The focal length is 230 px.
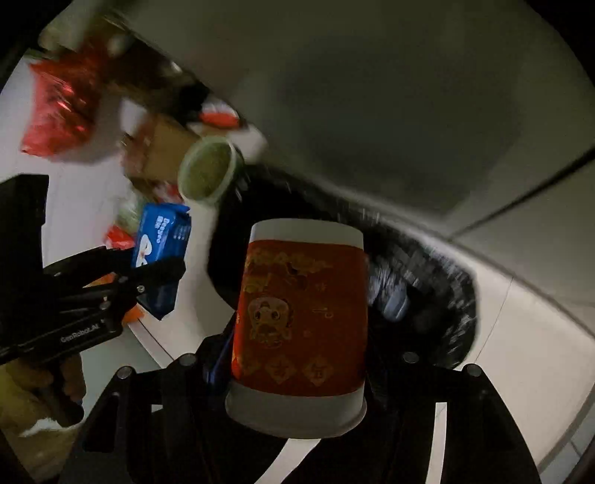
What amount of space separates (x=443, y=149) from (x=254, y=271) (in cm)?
20.8

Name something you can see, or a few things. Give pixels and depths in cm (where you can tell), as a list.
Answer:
- red bag (60, 108)
- cardboard box (167, 149): 73.9 cm
- pack (164, 231): 13.6 cm
- cup (301, 309): 7.9 cm
- bin (438, 283): 23.5 cm

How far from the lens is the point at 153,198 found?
0.84 metres

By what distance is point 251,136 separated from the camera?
808 millimetres

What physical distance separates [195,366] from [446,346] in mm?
283

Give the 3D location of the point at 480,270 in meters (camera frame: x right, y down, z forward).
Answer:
(0.509, 0.036, 0.497)

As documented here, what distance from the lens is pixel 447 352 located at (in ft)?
0.75

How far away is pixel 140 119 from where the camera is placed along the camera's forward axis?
661mm

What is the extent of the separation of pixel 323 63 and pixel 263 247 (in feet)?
0.49

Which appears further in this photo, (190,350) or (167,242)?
(190,350)

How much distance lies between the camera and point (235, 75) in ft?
0.57

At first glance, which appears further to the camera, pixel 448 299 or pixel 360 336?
pixel 448 299

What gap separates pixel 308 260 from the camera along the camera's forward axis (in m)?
0.09

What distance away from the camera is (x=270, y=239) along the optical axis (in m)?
0.09

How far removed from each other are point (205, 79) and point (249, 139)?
2.242 feet

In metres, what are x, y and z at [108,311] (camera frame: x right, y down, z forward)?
(-0.092, 0.026, 0.079)

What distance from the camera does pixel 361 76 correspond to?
0.411ft

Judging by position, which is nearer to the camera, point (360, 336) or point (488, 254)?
point (360, 336)
